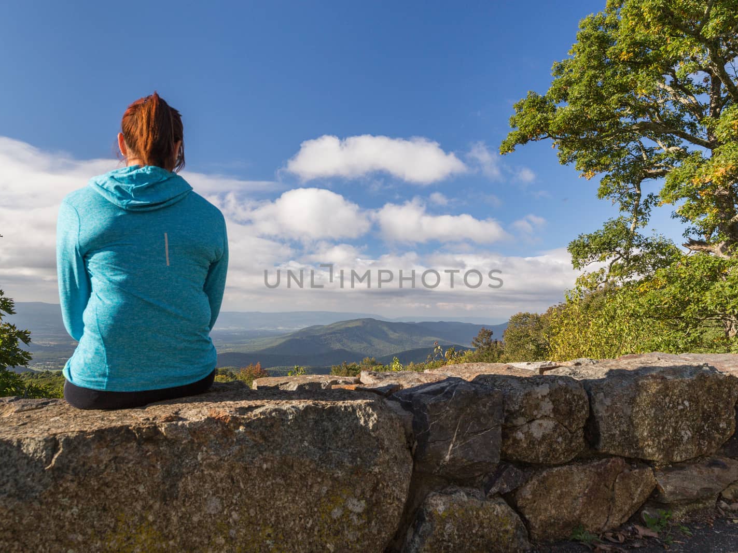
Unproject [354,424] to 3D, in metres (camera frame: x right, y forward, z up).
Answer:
(-0.07, 2.02, -0.73)

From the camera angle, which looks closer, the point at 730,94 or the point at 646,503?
the point at 646,503

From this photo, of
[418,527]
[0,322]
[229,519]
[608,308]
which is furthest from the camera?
[608,308]

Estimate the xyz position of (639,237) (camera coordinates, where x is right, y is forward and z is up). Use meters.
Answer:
(7.60, 11.29, 1.08)

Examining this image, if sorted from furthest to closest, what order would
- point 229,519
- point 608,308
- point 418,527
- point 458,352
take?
point 458,352 → point 608,308 → point 418,527 → point 229,519

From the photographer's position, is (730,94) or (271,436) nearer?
(271,436)

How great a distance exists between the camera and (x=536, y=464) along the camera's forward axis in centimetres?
260

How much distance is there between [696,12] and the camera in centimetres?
862

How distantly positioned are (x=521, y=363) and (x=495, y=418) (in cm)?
155

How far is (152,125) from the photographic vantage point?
6.46 ft

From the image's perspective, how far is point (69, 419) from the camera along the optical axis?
179 centimetres

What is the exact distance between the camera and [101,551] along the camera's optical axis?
1582mm

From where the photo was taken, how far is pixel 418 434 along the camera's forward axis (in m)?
2.36

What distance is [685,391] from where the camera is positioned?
283 cm

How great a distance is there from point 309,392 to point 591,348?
29.2 feet

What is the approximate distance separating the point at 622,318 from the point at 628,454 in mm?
7526

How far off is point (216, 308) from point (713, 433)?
11.7 ft

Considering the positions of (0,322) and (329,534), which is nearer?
(329,534)

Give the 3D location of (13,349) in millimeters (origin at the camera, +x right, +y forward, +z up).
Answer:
(-4263, 5068, -883)

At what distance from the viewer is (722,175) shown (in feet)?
24.9

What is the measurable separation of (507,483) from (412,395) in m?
0.79

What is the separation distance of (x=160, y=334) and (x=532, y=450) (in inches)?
88.7

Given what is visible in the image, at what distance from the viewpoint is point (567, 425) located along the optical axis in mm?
2639
